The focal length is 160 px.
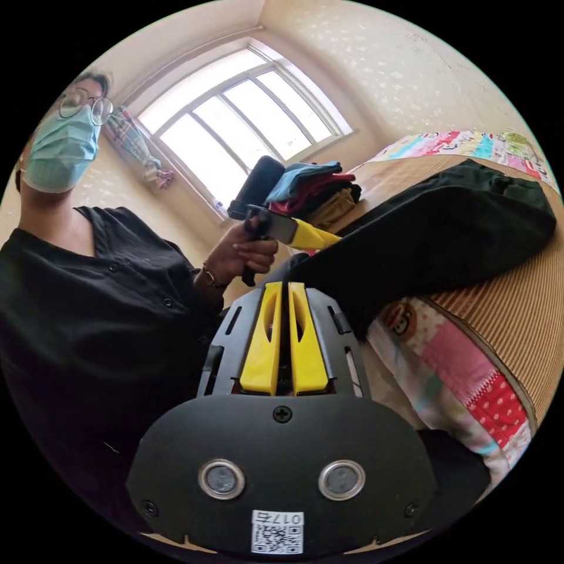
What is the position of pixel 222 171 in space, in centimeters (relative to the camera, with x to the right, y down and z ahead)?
(-59.5, -116.5, 134.5)

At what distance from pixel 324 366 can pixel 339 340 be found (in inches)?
0.64

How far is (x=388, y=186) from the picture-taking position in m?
0.513

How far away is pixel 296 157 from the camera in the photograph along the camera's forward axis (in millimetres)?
1343

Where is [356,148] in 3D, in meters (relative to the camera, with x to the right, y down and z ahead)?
(0.770, -1.442, 1.226)

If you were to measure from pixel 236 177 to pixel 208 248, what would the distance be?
0.778m

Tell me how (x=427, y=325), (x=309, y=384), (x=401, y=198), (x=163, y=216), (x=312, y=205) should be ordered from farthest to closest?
(x=163, y=216) → (x=312, y=205) → (x=401, y=198) → (x=427, y=325) → (x=309, y=384)

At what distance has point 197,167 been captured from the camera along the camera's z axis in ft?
4.184

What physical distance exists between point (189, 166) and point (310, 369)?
1992 millimetres

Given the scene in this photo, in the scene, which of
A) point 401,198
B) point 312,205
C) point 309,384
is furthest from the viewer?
point 312,205

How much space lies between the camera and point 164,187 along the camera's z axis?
1.142 meters

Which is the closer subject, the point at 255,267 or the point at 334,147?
the point at 255,267

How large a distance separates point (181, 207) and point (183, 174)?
35.7 centimetres

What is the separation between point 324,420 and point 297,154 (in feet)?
6.339

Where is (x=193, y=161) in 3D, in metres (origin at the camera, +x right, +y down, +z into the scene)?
(-0.907, -1.297, 1.237)

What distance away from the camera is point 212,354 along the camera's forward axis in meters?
0.070

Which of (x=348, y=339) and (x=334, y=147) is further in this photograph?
(x=334, y=147)

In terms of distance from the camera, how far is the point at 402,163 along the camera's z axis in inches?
22.97

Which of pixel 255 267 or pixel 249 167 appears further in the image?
pixel 249 167

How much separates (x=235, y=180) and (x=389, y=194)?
57.79 inches

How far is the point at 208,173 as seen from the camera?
1.324m

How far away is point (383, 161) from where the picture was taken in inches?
29.85

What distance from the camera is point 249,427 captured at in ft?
0.131
